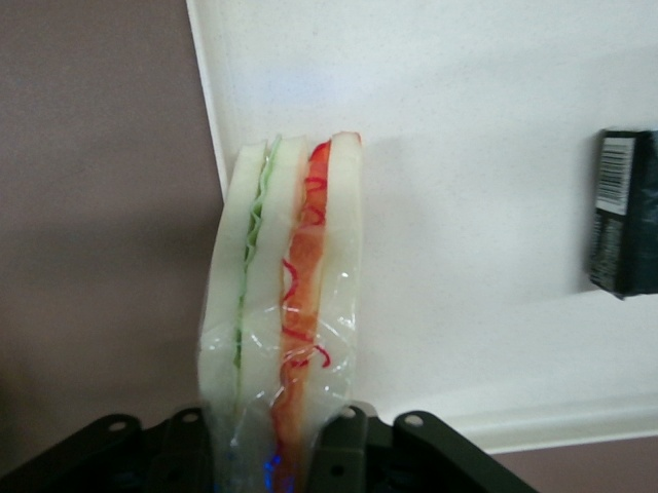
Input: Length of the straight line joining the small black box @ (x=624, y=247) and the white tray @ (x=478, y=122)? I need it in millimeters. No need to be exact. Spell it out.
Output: Eighty-four millimetres.
